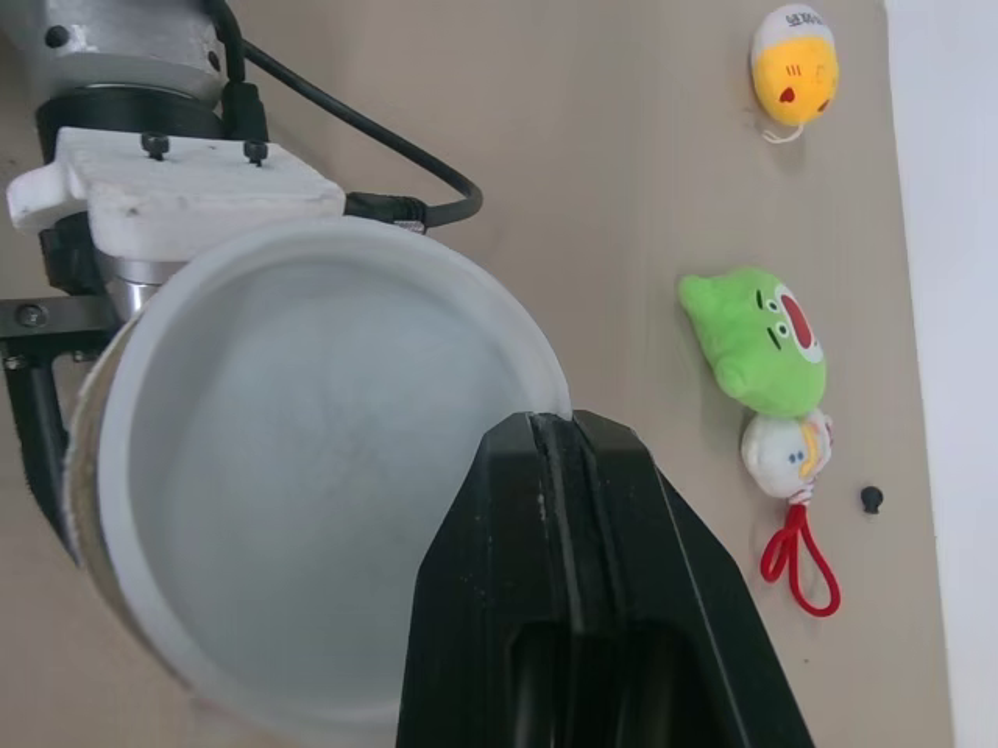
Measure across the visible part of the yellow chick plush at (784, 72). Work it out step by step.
True size ≈ 6.2 cm
Edge pixels: (752, 78), (838, 64)
Size in pixels = √((838 − 752)² + (78 − 64)²) = 87 px
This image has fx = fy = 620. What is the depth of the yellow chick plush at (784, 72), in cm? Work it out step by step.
Distance from the camera = focal length × true size ÷ size in pixels = 620 × 6.2 ÷ 87 = 44.2 cm
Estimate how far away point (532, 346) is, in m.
0.105
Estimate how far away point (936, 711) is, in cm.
50.0
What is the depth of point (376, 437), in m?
0.104
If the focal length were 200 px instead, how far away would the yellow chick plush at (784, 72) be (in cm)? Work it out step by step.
Distance from the camera = focal length × true size ÷ size in pixels = 200 × 6.2 ÷ 87 = 14.3 cm
